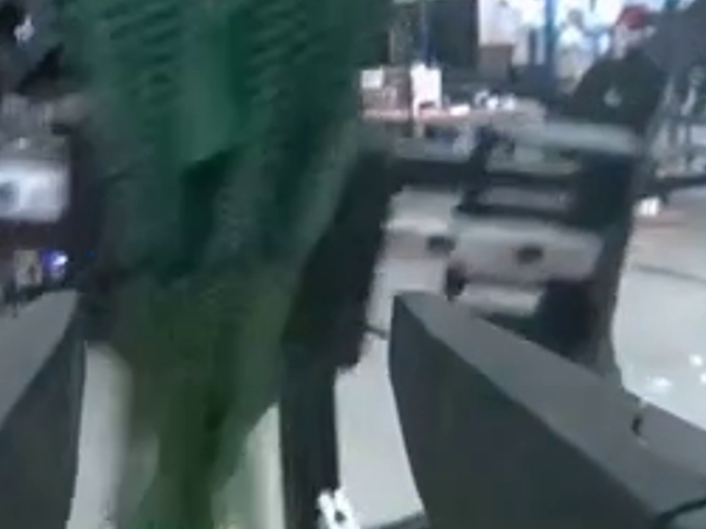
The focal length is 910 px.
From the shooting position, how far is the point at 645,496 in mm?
68

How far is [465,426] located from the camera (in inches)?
3.62

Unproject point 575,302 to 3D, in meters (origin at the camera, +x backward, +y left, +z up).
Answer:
(-0.240, -0.052, -0.009)

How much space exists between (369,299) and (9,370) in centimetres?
15.0

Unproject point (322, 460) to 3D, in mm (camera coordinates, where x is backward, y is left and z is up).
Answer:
(-697, 26, -143)

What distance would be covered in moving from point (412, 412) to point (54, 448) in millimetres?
40

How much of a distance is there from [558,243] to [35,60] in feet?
0.597

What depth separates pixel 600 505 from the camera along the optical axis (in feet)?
0.237

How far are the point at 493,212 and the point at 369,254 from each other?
38 mm

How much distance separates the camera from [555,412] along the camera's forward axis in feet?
0.264

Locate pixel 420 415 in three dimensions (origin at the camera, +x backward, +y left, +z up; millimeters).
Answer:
(-102, -7, -16)

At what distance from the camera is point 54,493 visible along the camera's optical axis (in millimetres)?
87

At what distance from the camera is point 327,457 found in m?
0.699

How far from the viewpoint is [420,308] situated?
105mm

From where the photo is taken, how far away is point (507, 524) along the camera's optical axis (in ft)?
0.282

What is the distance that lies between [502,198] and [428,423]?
0.139 meters

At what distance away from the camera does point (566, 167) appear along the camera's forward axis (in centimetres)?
22.9
